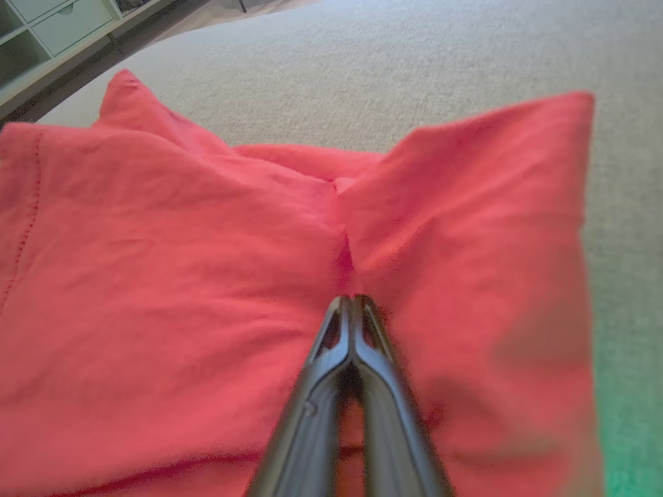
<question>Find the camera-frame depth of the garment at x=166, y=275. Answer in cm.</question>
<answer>11.4 centimetres</answer>
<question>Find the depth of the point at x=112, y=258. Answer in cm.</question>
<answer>12.2 centimetres</answer>
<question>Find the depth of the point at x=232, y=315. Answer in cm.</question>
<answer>10.2 centimetres</answer>
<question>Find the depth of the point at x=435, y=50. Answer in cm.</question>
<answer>18.7 centimetres</answer>
